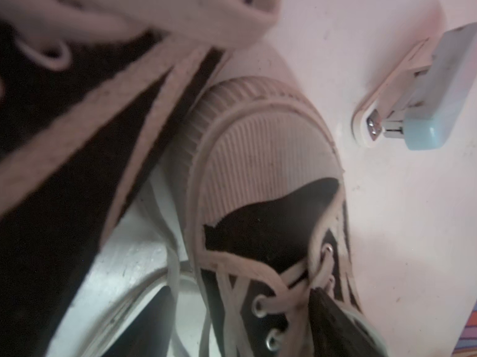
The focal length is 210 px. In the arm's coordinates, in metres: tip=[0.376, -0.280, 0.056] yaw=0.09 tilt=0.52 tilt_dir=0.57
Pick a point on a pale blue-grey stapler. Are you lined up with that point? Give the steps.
Pale blue-grey stapler: at (436, 95)
Going straight down, the gripper lands at: (238, 298)
Offset right in the image ≈ 0.127 m
Offset up in the image ≈ 0.089 m
Image right, in the arm's axes = (cos(yaw), sin(yaw)) = (cos(0.09), sin(0.09)) = (0.996, 0.090)
Image up, in the arm's axes = (-sin(yaw), cos(yaw)) = (-0.090, 0.996)
Move = offset right × image right + offset up × image up = 0.127 × (0.996, 0.090) + 0.089 × (-0.090, 0.996) = (0.118, 0.100) m
Target = tip + move = (0.376, -0.280) + (0.118, 0.100) = (0.494, -0.180) m
Length of the move = √(0.118² + 0.100²) = 0.155 m
Lined up (within 0.02 m)? 0.155 ≥ 0.02, so no
